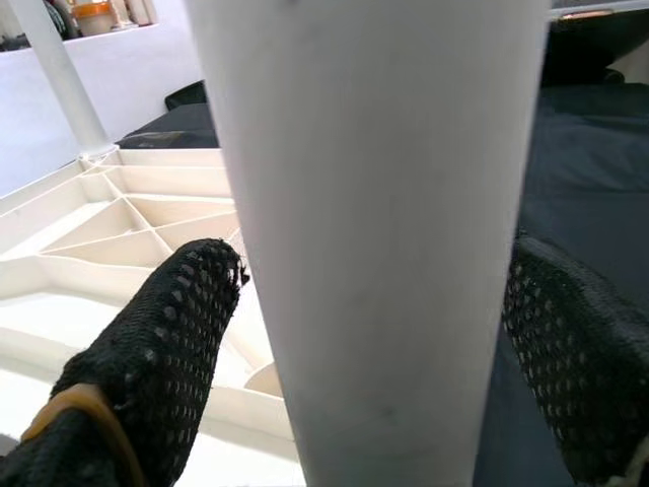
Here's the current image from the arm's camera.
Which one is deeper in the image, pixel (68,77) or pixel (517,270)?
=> pixel (68,77)
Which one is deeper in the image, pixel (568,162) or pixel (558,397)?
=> pixel (568,162)
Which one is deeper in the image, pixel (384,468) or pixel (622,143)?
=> pixel (622,143)
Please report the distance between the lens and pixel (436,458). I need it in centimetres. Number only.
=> 7.2
